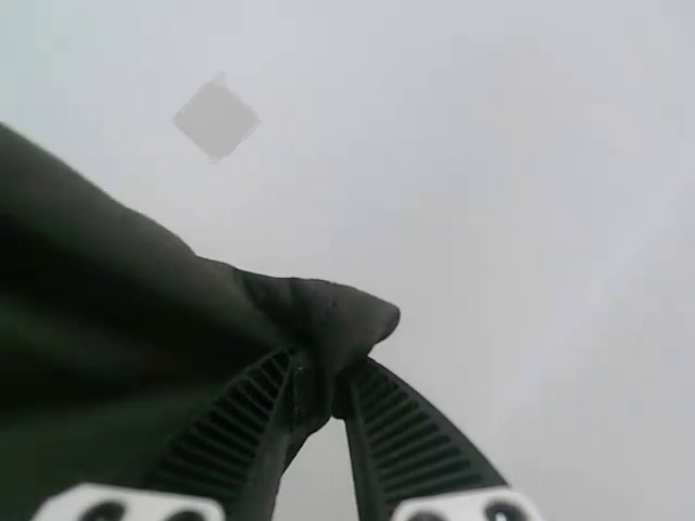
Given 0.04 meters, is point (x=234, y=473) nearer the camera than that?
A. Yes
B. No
B
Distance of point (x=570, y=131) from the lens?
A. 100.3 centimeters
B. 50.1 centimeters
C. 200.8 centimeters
B
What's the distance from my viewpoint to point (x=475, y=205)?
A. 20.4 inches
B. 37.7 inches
A
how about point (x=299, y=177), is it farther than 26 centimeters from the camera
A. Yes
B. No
A
